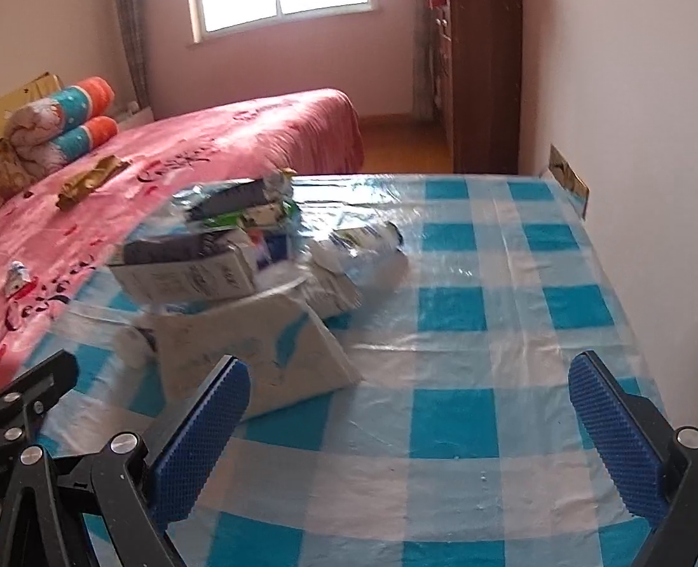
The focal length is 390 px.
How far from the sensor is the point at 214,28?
2483 mm

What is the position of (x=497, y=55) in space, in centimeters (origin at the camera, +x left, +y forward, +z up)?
(-58.5, 133.1, 93.8)

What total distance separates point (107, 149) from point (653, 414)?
88.62 inches

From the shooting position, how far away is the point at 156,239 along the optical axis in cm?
30.5

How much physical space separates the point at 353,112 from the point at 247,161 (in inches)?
38.61

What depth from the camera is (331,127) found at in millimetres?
1471

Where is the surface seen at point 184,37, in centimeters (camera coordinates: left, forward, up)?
(137.3, 242.5, 184.3)

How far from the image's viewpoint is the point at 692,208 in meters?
0.42

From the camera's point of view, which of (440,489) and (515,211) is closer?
(440,489)

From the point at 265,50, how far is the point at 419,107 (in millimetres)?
1214

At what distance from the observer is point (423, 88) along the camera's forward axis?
93.68 inches

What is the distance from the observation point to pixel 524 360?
0.881 ft

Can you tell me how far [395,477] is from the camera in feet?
0.72

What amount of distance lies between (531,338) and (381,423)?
13.6cm

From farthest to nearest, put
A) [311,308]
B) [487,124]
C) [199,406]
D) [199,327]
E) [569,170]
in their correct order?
[487,124]
[569,170]
[311,308]
[199,327]
[199,406]

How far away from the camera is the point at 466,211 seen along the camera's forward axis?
17.39 inches

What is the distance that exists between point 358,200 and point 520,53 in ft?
4.43

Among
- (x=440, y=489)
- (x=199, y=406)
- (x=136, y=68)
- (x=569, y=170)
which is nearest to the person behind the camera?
(x=199, y=406)

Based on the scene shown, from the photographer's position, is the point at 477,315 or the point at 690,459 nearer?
the point at 690,459

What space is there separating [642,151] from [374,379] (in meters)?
0.68

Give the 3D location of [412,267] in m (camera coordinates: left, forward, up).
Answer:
(-0.061, 0.376, 0.016)

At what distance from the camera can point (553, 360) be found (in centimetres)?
26.3

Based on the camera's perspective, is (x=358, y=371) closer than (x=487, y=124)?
Yes
